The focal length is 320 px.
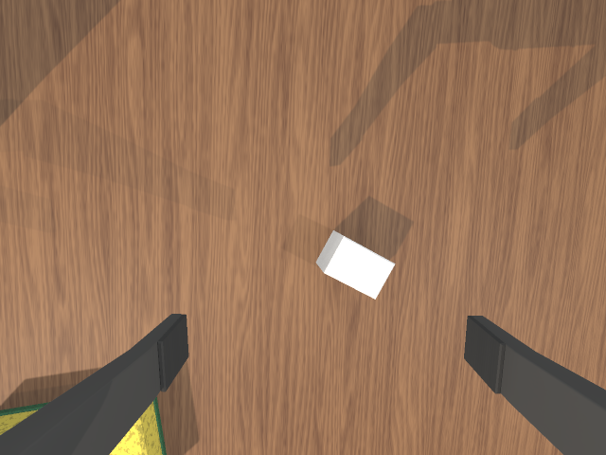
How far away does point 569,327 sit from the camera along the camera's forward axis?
258 millimetres

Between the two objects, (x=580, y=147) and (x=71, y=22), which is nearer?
(x=71, y=22)

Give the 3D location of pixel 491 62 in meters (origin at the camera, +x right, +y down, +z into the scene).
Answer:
(0.134, -0.117, 0.225)

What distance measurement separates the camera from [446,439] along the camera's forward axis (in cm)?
25.5

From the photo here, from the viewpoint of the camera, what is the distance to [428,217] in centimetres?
23.2

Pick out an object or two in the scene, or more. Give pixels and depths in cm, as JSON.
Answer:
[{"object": "block", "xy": [354, 264], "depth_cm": 19.6}]

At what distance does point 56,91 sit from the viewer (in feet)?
0.629

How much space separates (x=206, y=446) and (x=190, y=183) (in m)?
0.189

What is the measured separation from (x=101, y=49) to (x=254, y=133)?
0.335ft

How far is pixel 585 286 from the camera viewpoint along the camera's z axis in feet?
0.839

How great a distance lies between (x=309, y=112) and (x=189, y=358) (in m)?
0.188

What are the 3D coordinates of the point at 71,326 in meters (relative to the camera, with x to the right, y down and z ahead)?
(-0.152, 0.065, 0.208)

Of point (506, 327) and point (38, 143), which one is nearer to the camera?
point (38, 143)

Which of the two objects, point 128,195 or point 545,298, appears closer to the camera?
point 128,195

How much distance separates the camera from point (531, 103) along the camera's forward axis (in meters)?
0.232

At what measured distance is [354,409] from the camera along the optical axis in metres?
0.242

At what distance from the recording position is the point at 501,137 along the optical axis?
23.2 cm

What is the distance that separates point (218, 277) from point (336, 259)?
0.273 feet
